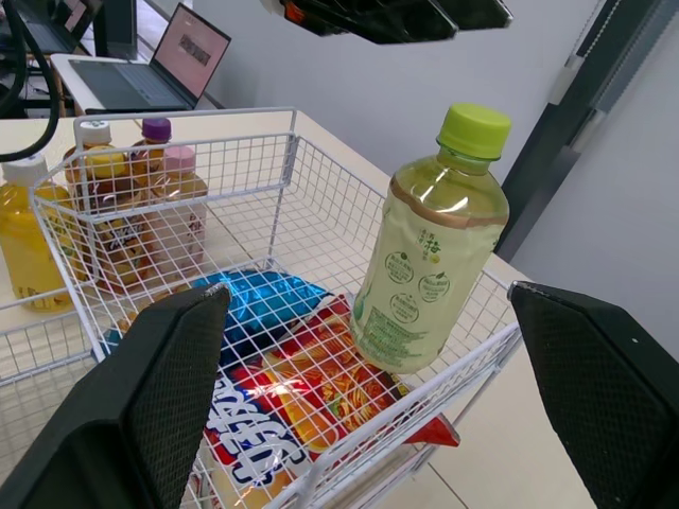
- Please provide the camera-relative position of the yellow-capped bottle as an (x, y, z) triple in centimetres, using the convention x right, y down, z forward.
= [4.7, -2.1, 18.5]
